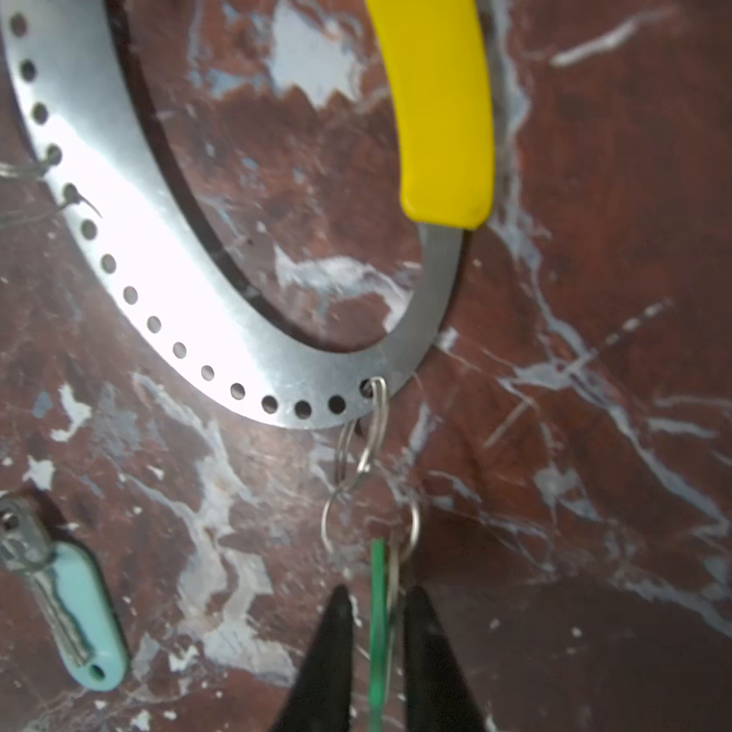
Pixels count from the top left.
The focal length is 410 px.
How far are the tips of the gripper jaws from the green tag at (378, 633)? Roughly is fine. Around 2cm
